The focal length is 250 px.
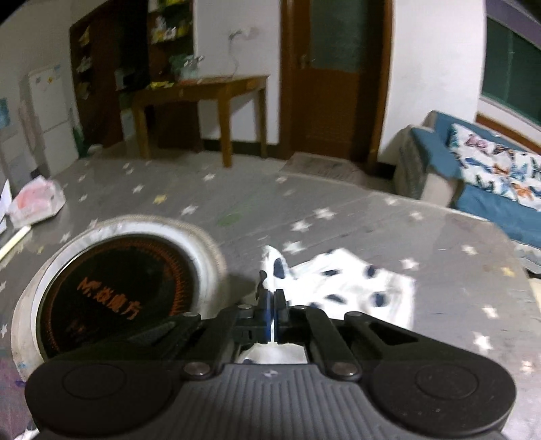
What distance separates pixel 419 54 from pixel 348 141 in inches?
41.91

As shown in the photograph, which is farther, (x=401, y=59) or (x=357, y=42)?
(x=357, y=42)

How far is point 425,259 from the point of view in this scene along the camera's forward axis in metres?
0.297

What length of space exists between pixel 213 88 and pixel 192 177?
1.084 metres

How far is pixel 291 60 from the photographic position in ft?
5.591

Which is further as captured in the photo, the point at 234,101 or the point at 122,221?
the point at 234,101

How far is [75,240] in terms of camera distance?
327mm

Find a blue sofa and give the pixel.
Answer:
[493, 202]

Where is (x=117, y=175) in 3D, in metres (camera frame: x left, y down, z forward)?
(0.364, -0.139, 0.508)

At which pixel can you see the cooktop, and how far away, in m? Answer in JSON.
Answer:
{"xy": [112, 298], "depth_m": 0.251}

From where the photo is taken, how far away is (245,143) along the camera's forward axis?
7.452 feet

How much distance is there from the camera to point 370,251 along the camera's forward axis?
0.311 metres

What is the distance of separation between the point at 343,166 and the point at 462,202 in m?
1.206

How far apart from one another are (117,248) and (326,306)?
0.968ft

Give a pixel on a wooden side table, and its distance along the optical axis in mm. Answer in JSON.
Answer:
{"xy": [203, 91], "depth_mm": 1286}

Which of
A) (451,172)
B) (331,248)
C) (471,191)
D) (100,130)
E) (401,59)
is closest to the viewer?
(331,248)

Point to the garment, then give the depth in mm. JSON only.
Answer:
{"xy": [355, 284], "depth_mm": 268}

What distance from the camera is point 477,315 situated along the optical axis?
0.217 meters

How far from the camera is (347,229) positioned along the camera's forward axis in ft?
1.141

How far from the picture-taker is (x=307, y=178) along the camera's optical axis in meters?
0.467

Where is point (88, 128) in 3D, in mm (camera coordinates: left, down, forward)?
(2747, -1600, 2811)
